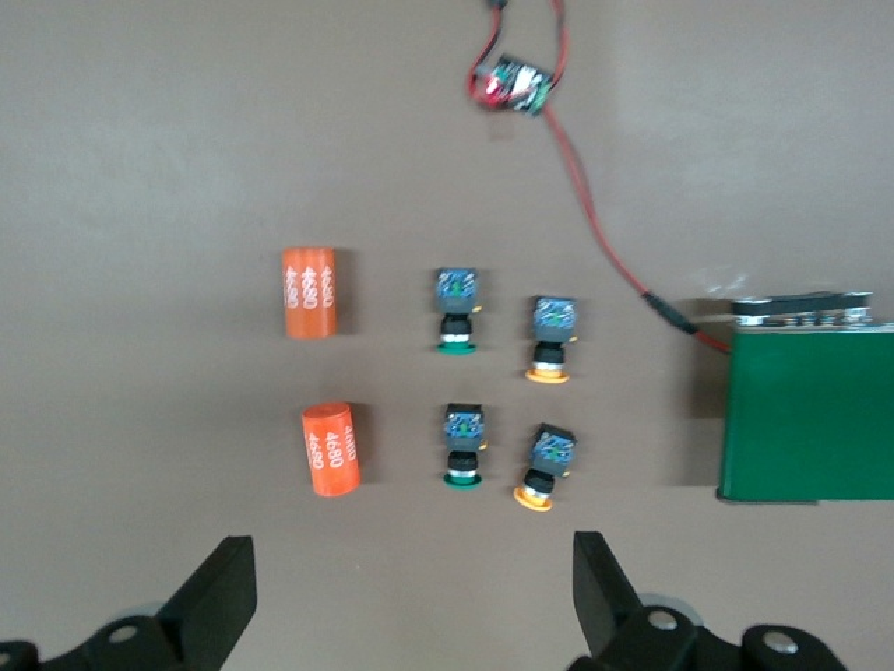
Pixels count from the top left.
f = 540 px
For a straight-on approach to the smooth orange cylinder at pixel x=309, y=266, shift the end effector eleven centimetres to the left and ten centimetres up.
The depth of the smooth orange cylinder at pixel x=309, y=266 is forty-seven centimetres.
